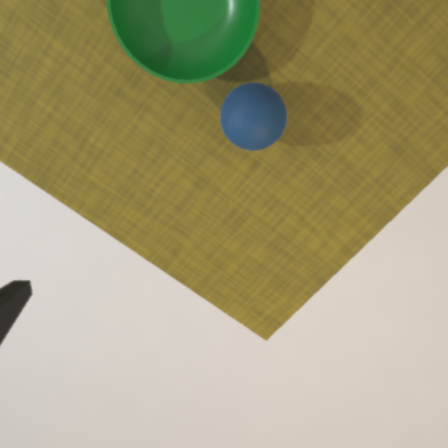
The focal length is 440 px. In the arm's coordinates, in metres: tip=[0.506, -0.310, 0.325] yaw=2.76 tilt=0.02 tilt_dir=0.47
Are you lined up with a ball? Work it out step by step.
Ball: at (253, 116)
Spot straight below the gripper: (245, 105)
Gap right in the picture: about 0.007 m
Gap up in the picture: about -0.008 m
Picture right, in the arm's axes = (cos(yaw), sin(yaw)) = (cos(2.76), sin(2.76)) = (-0.928, 0.372)
Picture up, in the arm's axes = (-sin(yaw), cos(yaw)) = (-0.372, -0.928)
Move = gap right * picture right + gap up * picture up = 0.007 * (-0.928, 0.372) + (-0.008) * (-0.372, -0.928) = (-0.004, 0.010) m
New position = tip + move = (0.506, -0.310) + (-0.004, 0.010) = (0.502, -0.300) m
Length of the move = sqrt((-0.004)^2 + 0.010^2) = 0.011 m
Lined up (within 0.02 m)? 0.011 < 0.02, so yes
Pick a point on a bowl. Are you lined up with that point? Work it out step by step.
Bowl: at (183, 5)
Spot straight below the gripper: (245, 105)
Gap right in the picture: about -0.054 m
Gap up in the picture: about 0.072 m
Picture right, in the arm's axes = (cos(yaw), sin(yaw)) = (cos(2.76), sin(2.76)) = (-0.928, 0.372)
Picture up, in the arm's axes = (-sin(yaw), cos(yaw)) = (-0.372, -0.928)
Move = gap right * picture right + gap up * picture up = -0.054 * (-0.928, 0.372) + 0.072 * (-0.372, -0.928) = (0.023, -0.087) m
New position = tip + move = (0.506, -0.310) + (0.023, -0.087) = (0.529, -0.397) m
Length of the move = sqrt(0.023^2 + (-0.087)^2) = 0.090 m
Lined up (within 0.02 m)? 0.090 >= 0.02, so no
